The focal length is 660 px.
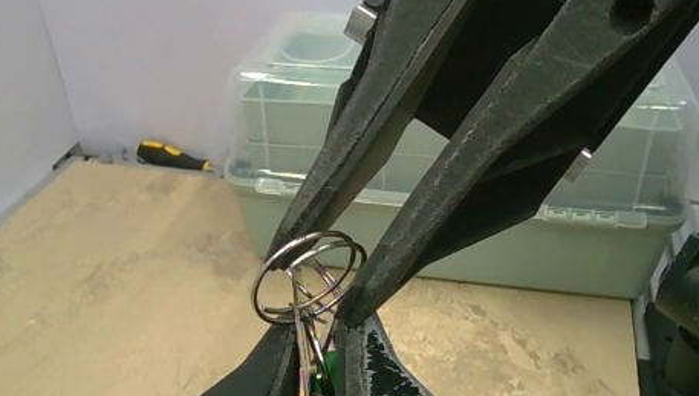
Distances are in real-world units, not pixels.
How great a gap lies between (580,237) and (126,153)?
2.141ft

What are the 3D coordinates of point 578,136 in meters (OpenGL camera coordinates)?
(0.053, 0.014, -0.151)

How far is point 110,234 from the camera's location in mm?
753

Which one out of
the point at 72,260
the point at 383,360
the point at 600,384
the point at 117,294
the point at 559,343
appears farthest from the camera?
the point at 72,260

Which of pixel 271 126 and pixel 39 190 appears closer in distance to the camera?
pixel 271 126

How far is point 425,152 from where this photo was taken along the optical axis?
1.958 ft

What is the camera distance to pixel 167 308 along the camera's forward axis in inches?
25.47

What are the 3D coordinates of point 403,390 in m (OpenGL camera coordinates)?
(0.008, -0.029, -0.099)

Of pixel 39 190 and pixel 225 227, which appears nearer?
pixel 225 227

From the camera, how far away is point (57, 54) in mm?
892

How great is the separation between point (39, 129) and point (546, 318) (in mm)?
685

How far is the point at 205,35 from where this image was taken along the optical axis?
81.6 cm

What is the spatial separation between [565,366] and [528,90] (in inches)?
19.57

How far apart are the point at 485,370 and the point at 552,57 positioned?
482 millimetres

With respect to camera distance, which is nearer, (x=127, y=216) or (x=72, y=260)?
(x=72, y=260)

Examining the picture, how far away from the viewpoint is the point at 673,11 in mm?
132

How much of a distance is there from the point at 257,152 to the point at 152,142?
34.4 cm

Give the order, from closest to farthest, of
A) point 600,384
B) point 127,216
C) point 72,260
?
point 600,384
point 72,260
point 127,216

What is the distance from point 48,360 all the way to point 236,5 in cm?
44.0

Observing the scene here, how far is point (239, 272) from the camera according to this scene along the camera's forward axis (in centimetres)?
68.9

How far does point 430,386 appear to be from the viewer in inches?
21.85

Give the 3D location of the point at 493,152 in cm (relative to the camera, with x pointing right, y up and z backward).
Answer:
(2.8, 0.9, -12.5)

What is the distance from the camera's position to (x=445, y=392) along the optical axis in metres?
0.55
